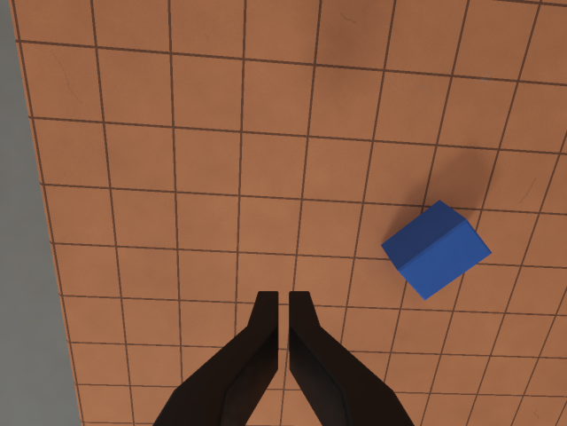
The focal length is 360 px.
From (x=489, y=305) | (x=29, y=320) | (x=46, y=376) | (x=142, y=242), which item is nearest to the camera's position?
(x=142, y=242)

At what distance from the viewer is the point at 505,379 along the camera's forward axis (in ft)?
0.720

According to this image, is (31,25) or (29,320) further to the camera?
(29,320)

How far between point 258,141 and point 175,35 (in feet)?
0.177

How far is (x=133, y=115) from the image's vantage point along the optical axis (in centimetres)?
15.7

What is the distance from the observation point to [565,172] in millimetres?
174

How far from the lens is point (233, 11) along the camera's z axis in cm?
14.4

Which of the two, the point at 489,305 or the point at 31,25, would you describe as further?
the point at 489,305

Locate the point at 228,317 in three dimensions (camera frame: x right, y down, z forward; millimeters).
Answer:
(-30, 57, 196)

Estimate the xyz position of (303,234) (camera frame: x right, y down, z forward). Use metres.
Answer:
(0.010, 0.011, 0.180)

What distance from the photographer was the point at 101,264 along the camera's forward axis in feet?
0.597

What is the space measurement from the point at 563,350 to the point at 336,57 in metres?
0.215

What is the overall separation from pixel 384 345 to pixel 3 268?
66.2 cm

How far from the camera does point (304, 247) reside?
183 millimetres

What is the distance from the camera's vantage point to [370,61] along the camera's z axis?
0.502ft

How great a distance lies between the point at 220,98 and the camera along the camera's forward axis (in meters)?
0.156

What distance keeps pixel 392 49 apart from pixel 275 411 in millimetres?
210
